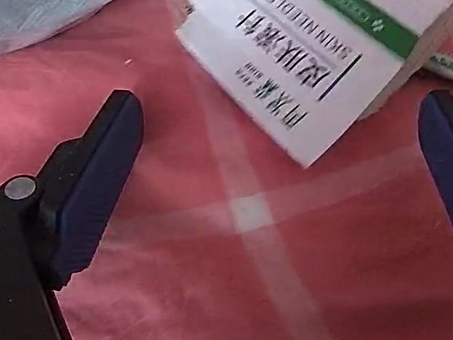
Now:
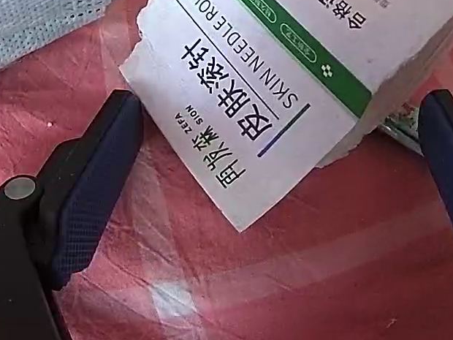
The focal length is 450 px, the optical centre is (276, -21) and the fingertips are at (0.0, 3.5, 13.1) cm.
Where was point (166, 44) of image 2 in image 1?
[220, 15]
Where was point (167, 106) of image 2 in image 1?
[227, 65]
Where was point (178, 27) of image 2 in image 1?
[231, 1]
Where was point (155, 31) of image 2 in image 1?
[207, 5]
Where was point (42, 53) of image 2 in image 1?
[116, 8]
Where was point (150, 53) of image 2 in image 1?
[204, 22]
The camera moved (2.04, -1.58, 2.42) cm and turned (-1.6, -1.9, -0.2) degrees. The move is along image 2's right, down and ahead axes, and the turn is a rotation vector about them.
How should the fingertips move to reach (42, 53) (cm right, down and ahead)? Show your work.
Match in image 1: (116, 8)
Lens distortion: too large to triangulate
Depth ≈ 11.3 cm
Right of the camera ≈ -6.6 cm
Down from the camera ≈ 2.1 cm
Offset = (right, down, depth) - fingertips = (-6.6, 2.1, 11.3) - (0.0, 3.5, 13.1) = (-6.6, -1.4, -1.8) cm
Is that point where the fingertips would close? no
